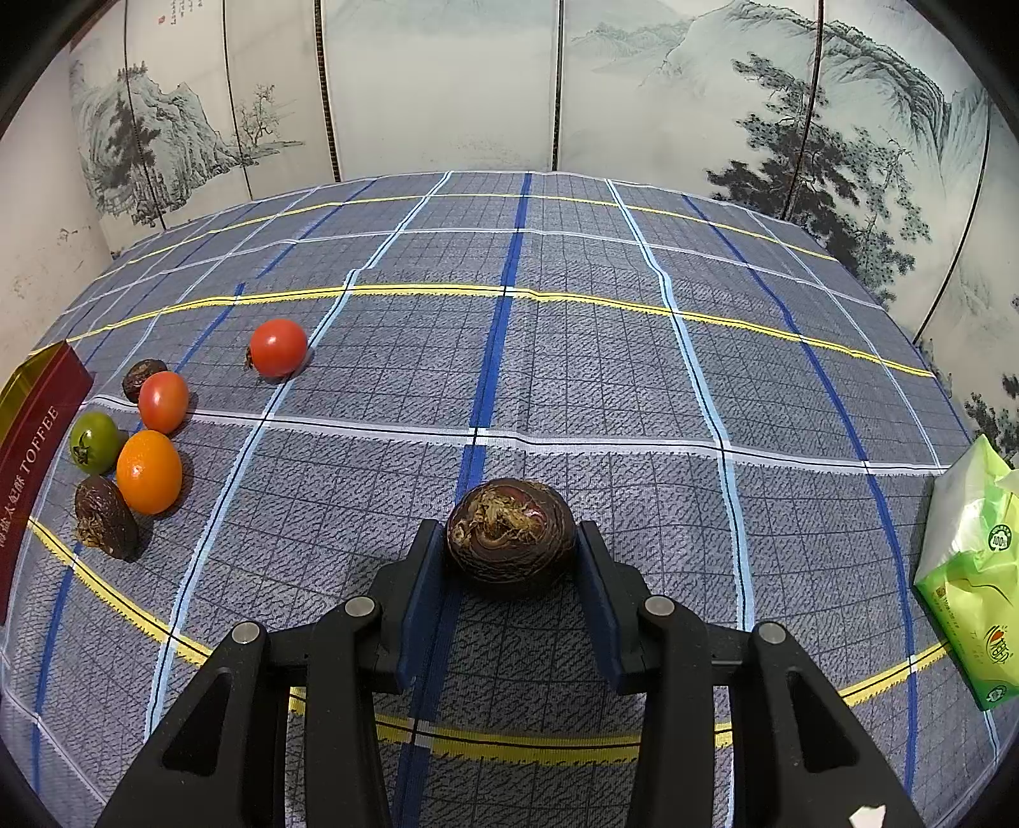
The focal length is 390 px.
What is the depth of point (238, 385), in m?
0.177
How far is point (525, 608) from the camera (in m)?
0.111
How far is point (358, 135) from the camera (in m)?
0.630
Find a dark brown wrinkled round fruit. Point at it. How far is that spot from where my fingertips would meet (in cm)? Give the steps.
Where the fingertips would meet: pixel (508, 539), depth ~ 12.9 cm
Dark brown wrinkled round fruit: pixel (511, 530), depth ~ 10.1 cm
Forward = object depth - fingertip depth = 10.1 - 12.9 = -2.8 cm
Right of the fingertips ~ 0.0 cm
Down from the fingertips ~ -1.1 cm
Total distance = sqrt(forward**2 + right**2 + down**2) = sqrt((-2.8)**2 + 0.0**2 + (-1.1)**2) = 3.0 cm
